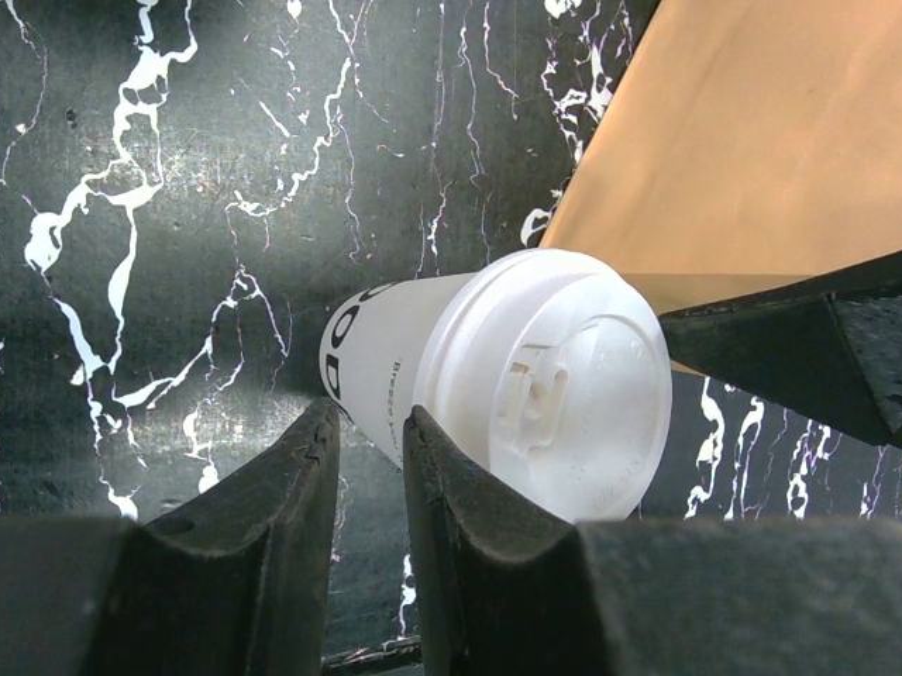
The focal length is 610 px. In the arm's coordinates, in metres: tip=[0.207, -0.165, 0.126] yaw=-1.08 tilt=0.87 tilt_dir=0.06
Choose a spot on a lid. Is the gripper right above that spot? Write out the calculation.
Lid: at (544, 372)
Going straight down, the gripper lands at: (249, 360)
Error right in the picture ≈ 0.045 m
Error up in the picture ≈ 0.009 m
Picture right, in the arm's axes = (cos(yaw), sin(yaw)) = (cos(-1.08), sin(-1.08)) = (0.471, -0.882)
Picture up, in the arm's axes = (-sin(yaw), cos(yaw)) = (0.882, 0.471)
Move = error right * picture right + error up * picture up = 0.045 * (0.471, -0.882) + 0.009 * (0.882, 0.471) = (0.029, -0.035) m
New position = tip + move = (0.207, -0.165) + (0.029, -0.035) = (0.236, -0.200) m
Distance to move = sqrt(0.029^2 + (-0.035)^2) = 0.045 m
Lined up (within 0.02 m)? 0.045 >= 0.02, so no
